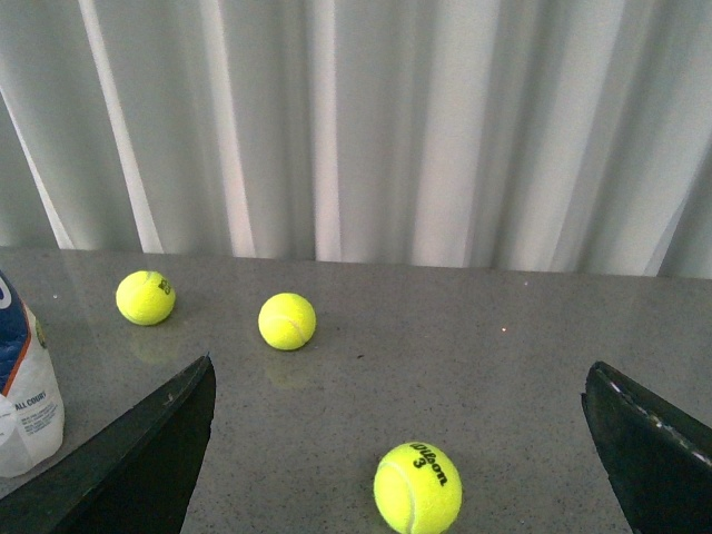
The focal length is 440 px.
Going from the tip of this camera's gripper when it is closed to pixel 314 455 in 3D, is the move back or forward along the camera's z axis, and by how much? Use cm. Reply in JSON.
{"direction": "forward", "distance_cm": 30.8}

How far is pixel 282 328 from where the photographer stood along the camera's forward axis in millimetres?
504

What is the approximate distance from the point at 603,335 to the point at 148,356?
1.876 feet

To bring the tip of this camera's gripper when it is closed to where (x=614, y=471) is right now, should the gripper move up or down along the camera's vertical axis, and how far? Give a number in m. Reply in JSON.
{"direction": "down", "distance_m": 0.018}

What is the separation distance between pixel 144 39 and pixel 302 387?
505 millimetres

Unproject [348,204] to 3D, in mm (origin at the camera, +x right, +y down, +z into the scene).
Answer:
(-12, -105, 682)

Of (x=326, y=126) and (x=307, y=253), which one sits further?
(x=307, y=253)

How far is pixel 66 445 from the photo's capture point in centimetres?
41.6

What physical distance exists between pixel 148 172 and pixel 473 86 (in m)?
0.494

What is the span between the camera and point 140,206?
710mm

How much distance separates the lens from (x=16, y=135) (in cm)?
66.6

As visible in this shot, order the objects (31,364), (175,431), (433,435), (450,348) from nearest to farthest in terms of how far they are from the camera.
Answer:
1. (175,431)
2. (31,364)
3. (433,435)
4. (450,348)

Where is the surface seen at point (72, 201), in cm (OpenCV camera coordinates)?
(-46.8, -11.6, 72.5)

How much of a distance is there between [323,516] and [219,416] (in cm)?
15.2

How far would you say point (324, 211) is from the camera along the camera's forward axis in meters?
0.700

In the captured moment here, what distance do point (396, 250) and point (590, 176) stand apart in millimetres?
313

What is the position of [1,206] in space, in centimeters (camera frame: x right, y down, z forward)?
(-59.9, -11.1, 74.0)

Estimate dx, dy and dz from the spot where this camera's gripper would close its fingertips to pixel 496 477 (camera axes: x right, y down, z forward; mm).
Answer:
(117, 160, 290)

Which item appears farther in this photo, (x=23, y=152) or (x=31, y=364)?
(x=23, y=152)

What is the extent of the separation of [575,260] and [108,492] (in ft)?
2.567

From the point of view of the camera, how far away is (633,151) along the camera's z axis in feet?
2.100

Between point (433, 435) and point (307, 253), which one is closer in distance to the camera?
point (433, 435)

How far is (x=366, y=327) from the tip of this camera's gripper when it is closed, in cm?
48.1

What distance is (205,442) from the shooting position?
94 mm

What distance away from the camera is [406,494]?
0.318 m

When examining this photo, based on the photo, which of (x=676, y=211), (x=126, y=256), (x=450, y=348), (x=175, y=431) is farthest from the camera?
(x=126, y=256)

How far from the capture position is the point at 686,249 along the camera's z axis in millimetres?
706
